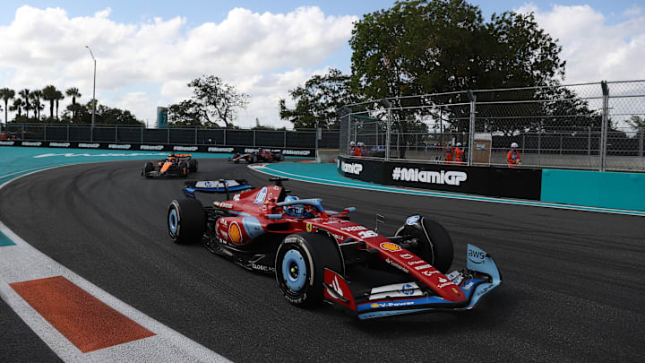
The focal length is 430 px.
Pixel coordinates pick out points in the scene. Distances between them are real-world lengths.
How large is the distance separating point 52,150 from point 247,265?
1352 inches

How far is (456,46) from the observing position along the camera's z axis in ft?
81.1

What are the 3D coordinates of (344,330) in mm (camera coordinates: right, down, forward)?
(156, 1056, 3084)

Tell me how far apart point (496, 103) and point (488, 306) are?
8584 mm

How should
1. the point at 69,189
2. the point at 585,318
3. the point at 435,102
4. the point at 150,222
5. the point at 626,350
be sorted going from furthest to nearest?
the point at 435,102 → the point at 69,189 → the point at 150,222 → the point at 585,318 → the point at 626,350

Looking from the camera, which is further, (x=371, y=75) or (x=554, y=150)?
(x=371, y=75)

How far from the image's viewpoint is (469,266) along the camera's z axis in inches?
145

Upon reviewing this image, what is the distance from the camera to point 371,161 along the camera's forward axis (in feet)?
47.3

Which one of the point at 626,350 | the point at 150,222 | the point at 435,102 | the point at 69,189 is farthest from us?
the point at 435,102

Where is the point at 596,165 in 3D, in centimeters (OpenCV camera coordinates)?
(626, -37, 994)

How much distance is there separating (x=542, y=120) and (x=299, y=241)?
955cm

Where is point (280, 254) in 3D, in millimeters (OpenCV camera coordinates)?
(-355, 619, 3703)

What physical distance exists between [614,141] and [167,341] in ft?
33.7

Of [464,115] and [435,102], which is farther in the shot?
[435,102]

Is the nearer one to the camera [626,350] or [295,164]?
[626,350]

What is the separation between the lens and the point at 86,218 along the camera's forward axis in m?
7.11

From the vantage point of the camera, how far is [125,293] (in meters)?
3.71

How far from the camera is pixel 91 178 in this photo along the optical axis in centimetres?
1358

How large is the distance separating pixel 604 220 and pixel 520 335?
5.90 m

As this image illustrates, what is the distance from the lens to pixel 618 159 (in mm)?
9766

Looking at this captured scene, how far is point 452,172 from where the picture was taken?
1177 cm

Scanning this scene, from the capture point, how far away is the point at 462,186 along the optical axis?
11.6 meters

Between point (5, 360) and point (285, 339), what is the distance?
5.43 ft
